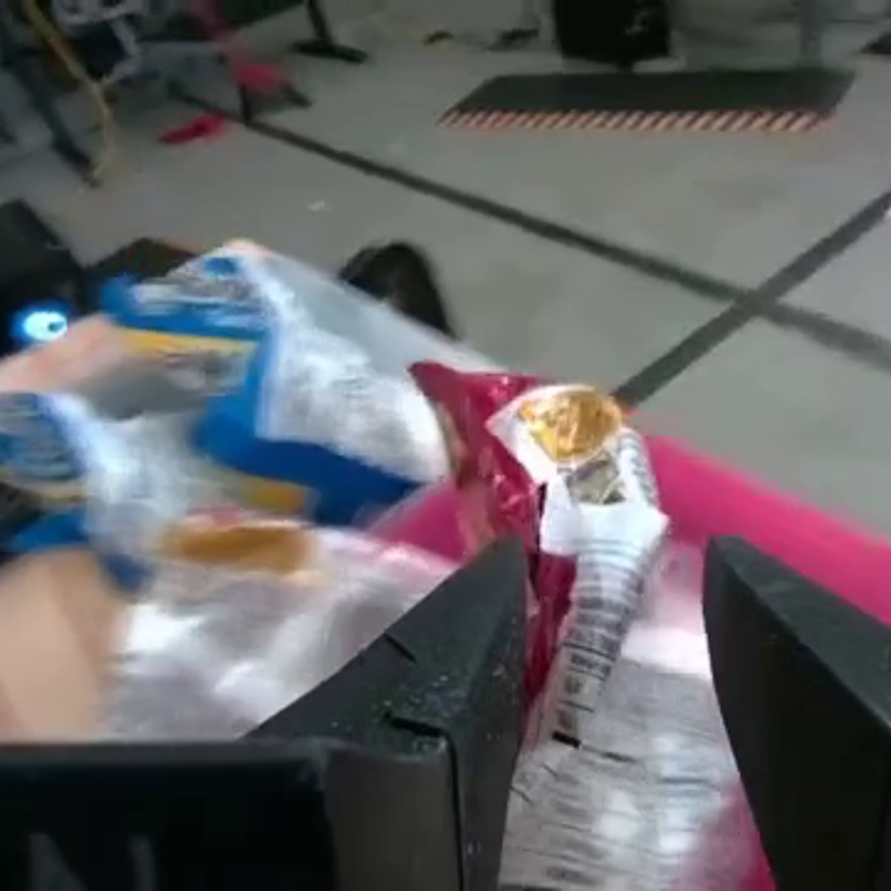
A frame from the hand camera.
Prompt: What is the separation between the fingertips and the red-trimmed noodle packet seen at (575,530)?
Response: 0.015 metres from the fingertips.

